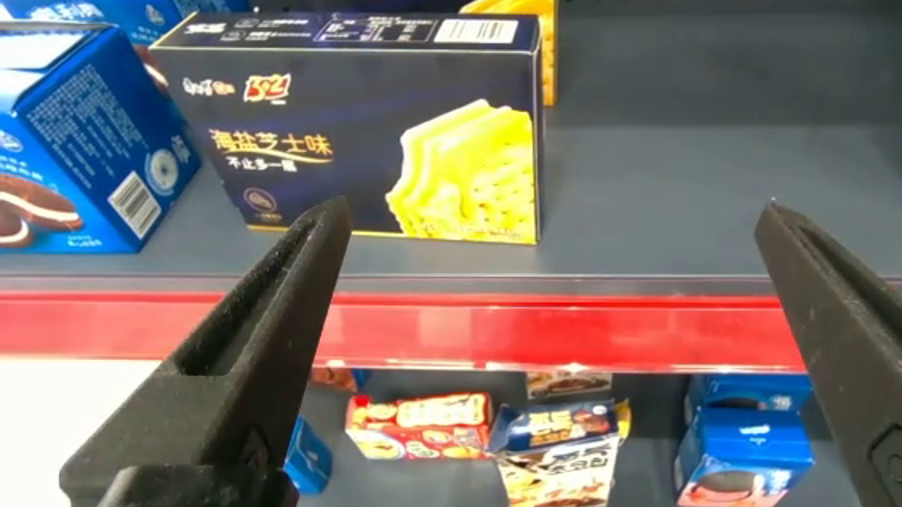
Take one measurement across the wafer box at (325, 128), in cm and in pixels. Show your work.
Actual size ~ 15.8 cm
Edge pixels: (192, 128), (541, 128)
Size in pixels = 541 - 192 = 349 px
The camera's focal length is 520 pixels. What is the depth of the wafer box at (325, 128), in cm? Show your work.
Distance = focal length * actual size / size in pixels = 520 * 15.8 / 349 = 23.5 cm
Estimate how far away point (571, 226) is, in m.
0.275
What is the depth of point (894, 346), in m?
0.082
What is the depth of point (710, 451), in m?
0.479
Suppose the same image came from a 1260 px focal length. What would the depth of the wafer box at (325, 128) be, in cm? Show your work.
Distance = focal length * actual size / size in pixels = 1260 * 15.8 / 349 = 57.0 cm
